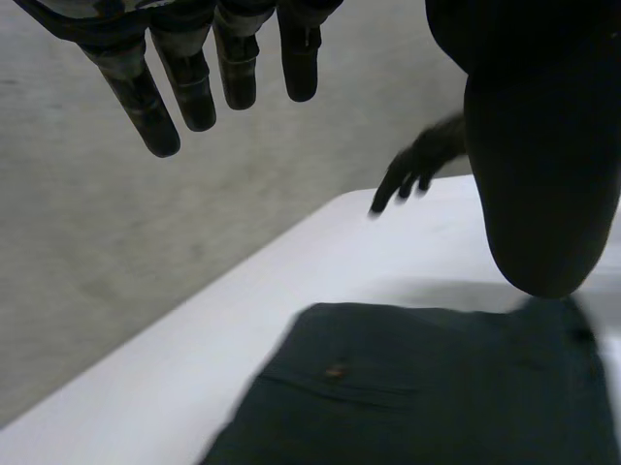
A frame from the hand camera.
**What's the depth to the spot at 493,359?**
Relative to the camera, the spot at 493,359 sits at a depth of 29.9 cm.

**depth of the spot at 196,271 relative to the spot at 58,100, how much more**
The spot at 196,271 is farther from the camera than the spot at 58,100 by 15.6 cm.

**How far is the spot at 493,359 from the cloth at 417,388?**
A string stretched from the spot at 493,359 to the cloth at 417,388 would measure 6.5 cm.

